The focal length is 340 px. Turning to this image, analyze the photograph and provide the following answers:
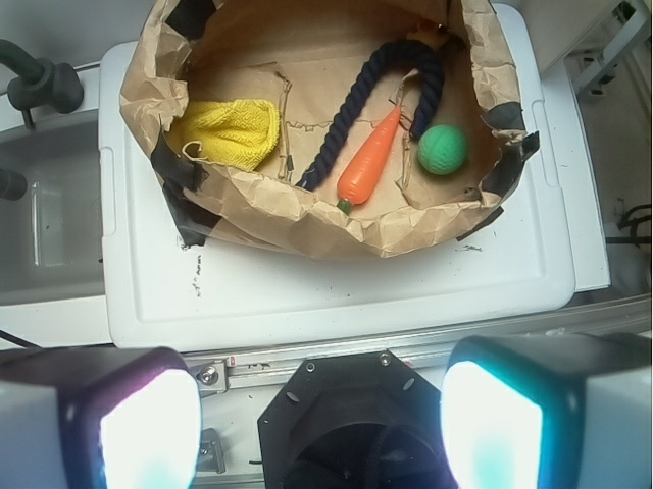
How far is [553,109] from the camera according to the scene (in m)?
0.30

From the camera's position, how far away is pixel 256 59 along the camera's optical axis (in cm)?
31.4

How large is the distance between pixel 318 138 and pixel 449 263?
163 mm

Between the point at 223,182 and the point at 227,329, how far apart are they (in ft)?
0.52

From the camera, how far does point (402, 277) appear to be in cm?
29.7

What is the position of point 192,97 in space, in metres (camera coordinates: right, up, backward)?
(-0.110, 0.142, -0.308)

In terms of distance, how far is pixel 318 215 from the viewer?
185mm

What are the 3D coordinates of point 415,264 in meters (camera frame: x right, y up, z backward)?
(0.094, -0.013, -0.298)

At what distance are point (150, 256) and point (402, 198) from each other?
234 millimetres

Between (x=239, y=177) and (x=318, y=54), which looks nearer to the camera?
(x=239, y=177)

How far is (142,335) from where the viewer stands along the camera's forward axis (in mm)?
302

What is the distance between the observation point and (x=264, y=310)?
0.982ft

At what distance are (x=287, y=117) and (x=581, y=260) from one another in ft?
1.00

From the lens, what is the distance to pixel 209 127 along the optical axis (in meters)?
0.29

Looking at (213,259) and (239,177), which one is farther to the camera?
(213,259)

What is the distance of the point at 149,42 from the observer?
0.687 feet

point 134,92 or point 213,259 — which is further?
point 213,259

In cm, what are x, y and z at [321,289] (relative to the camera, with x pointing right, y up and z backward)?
(1.0, -3.6, -29.9)

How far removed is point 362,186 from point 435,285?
108 mm

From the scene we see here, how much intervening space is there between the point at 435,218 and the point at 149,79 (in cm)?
19.7

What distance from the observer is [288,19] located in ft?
0.98
